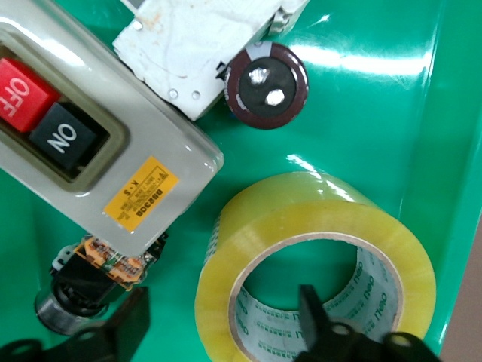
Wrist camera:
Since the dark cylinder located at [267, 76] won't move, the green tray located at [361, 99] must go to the left in the image to meet it.
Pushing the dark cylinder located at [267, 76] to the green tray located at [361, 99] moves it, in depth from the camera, farther
